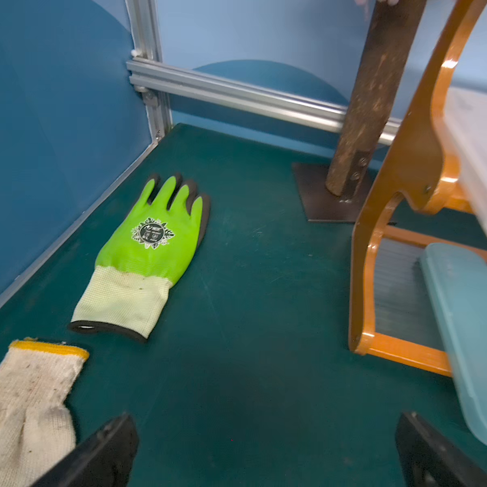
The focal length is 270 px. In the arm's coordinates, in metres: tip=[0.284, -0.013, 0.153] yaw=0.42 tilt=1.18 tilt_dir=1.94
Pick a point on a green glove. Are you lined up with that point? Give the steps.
Green glove: at (146, 256)
Spot straight below the gripper: (244, 462)
Gap right in the image ≈ -0.110 m
Gap up in the image ≈ 0.160 m
Image right, in the arm's axes = (cos(yaw), sin(yaw)) = (cos(0.42), sin(0.42)) = (0.913, 0.408)
Image up, in the arm's axes = (-sin(yaw), cos(yaw)) = (-0.408, 0.913)
Move = gap right × image right + gap up × image up = -0.110 × (0.913, 0.408) + 0.160 × (-0.408, 0.913) = (-0.166, 0.101) m
Target = tip + move = (0.284, -0.013) + (-0.166, 0.101) = (0.118, 0.088) m
Distance to move = √((-0.166)² + 0.101²) = 0.194 m
Lined up (within 0.02 m)? 0.194 ≥ 0.02, so no
